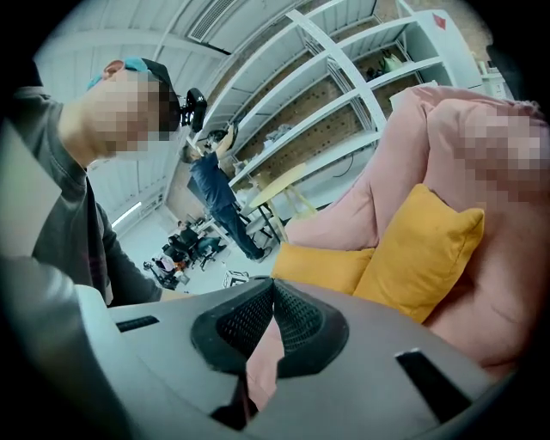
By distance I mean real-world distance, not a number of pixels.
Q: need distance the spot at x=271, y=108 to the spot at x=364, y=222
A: ~1.68 m
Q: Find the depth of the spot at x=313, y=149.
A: ~1.73 m
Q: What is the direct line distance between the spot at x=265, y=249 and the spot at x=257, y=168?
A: ~1.42 m
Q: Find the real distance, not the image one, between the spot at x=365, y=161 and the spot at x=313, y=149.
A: ~0.77 m
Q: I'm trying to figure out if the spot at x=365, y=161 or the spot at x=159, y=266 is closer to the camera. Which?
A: the spot at x=365, y=161
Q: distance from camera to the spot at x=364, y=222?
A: ~0.38 m
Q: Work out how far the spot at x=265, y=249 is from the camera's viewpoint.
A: ~1.76 m
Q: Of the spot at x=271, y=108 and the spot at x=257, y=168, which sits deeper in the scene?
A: the spot at x=257, y=168
